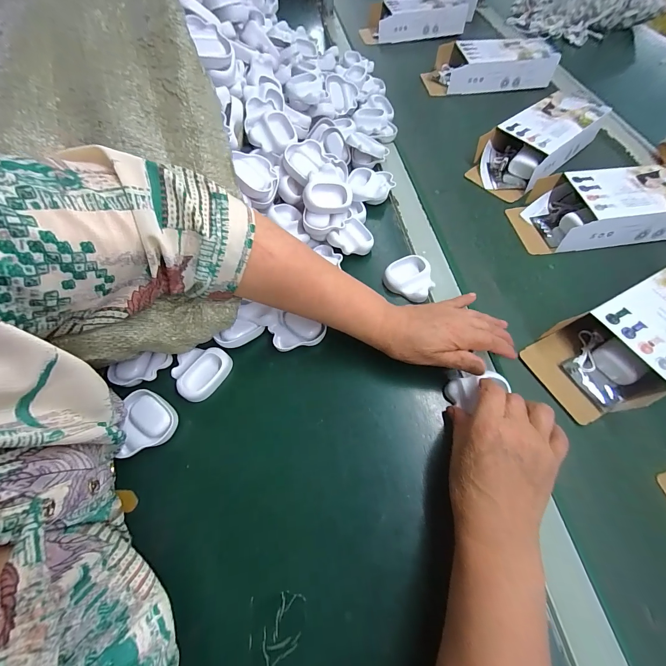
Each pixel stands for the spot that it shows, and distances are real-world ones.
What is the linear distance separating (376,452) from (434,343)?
12.2 centimetres

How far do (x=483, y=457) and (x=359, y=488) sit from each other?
0.12 metres

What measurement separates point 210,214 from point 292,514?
0.901ft

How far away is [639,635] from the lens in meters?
0.24

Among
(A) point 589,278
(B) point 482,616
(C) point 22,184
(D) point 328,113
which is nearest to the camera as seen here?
(C) point 22,184

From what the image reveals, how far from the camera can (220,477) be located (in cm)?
30.0

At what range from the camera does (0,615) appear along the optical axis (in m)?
0.14

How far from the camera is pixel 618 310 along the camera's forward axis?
319 millimetres

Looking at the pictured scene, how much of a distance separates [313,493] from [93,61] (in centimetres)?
48.1

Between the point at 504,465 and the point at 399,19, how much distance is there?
0.97 m

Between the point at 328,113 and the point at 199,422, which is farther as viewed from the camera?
the point at 328,113

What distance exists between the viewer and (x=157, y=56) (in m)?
0.33

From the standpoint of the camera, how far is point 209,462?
30.6 cm

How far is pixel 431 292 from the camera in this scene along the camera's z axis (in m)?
0.39

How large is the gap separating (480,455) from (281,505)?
0.18 m

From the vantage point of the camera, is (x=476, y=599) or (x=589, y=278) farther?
(x=589, y=278)

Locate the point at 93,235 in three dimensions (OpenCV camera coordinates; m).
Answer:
(-0.156, -0.064, 0.201)

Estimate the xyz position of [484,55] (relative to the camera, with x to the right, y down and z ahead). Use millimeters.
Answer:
(297, -542, 601)

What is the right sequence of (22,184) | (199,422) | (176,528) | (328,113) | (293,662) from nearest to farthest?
(22,184) → (293,662) → (176,528) → (199,422) → (328,113)

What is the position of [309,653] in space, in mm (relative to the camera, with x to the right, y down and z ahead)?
(-18, 246, 237)

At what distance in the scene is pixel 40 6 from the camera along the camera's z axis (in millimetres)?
326

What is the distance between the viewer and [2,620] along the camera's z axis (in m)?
0.14

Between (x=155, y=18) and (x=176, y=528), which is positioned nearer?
(x=176, y=528)
